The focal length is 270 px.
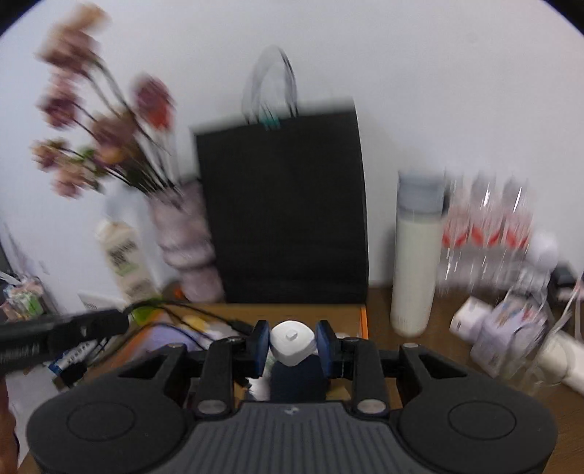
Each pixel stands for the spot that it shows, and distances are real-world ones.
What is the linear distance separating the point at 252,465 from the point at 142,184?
48.5cm

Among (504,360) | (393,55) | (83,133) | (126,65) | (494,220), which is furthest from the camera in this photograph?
(83,133)

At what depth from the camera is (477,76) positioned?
0.892ft

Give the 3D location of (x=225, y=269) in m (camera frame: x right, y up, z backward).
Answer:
(-0.117, -0.013, -0.455)

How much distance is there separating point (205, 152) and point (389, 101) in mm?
289

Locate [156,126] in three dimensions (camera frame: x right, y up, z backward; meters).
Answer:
(-0.156, 0.153, -0.251)

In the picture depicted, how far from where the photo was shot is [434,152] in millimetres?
362

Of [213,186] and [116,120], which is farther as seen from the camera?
[213,186]

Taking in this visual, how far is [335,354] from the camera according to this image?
98 millimetres

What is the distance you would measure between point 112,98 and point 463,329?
82.0cm

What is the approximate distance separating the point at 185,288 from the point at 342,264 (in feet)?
1.05

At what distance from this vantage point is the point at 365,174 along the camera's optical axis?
41.6 centimetres

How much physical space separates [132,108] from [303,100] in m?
0.26

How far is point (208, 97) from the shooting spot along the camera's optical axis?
406mm

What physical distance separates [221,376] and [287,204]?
0.32 metres

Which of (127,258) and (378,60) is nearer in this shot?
(378,60)

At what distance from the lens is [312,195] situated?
347 millimetres

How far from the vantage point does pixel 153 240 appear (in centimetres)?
63.1

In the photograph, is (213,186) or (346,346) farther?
(213,186)

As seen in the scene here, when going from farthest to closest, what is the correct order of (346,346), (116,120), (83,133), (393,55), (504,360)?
(83,133) → (393,55) → (116,120) → (504,360) → (346,346)

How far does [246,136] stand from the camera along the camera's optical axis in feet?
1.12

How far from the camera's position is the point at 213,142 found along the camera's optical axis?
0.36 metres

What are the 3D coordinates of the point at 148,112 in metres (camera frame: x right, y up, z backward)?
(-0.193, 0.200, -0.283)
